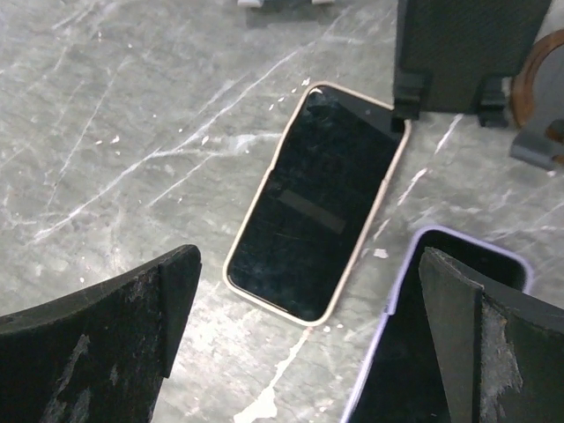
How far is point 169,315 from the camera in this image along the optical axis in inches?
4.94

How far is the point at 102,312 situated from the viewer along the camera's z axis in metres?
0.091

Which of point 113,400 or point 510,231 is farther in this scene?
point 510,231

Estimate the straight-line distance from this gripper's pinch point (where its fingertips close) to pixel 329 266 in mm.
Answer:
94

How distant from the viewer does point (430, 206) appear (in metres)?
0.242

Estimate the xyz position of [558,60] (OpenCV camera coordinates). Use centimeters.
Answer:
(17.7, -9.7, 22.5)

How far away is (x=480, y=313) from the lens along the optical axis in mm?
87

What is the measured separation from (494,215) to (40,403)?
0.243 metres

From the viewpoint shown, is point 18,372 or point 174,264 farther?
point 174,264

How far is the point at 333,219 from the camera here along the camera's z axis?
0.798 ft

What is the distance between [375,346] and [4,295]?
0.264 meters

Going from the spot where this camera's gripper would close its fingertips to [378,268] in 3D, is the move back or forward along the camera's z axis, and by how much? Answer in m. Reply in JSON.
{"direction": "forward", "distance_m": 0.095}

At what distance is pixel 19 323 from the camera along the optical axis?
79 mm

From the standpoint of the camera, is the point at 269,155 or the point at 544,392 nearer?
the point at 544,392

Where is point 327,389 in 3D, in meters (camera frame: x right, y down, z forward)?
(0.029, 0.114, 0.243)

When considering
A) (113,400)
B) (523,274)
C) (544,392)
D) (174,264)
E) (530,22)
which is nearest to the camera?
(544,392)

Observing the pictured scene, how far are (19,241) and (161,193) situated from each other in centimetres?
11.2

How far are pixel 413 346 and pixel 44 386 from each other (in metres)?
0.201

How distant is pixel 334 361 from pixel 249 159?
146 mm

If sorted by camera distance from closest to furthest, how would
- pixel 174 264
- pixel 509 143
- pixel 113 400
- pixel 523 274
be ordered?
pixel 113 400 < pixel 174 264 < pixel 523 274 < pixel 509 143

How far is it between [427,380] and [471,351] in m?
0.149

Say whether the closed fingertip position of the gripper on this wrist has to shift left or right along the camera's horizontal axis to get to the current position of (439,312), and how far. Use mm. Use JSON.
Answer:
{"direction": "right", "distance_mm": 40}

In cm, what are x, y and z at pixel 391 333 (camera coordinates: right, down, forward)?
(6.7, 7.5, 22.7)

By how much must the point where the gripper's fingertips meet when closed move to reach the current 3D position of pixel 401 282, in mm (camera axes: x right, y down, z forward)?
(63, 26, 80)

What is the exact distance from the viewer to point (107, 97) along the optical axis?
0.972ft

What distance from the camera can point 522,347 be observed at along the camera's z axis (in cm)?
6.8

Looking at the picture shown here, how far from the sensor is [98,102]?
11.71 inches
